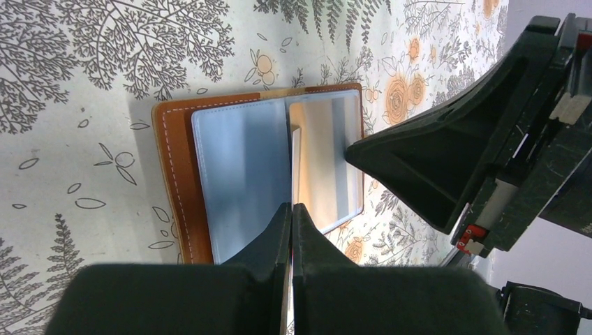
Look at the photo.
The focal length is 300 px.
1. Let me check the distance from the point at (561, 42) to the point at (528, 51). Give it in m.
~0.010m.
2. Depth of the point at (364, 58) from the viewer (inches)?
~9.0in.
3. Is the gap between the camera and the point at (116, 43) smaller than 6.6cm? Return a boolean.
False
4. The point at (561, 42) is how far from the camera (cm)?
~10.2cm.
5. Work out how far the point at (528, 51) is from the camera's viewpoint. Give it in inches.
~4.1in.
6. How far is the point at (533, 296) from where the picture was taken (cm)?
~34.3cm.
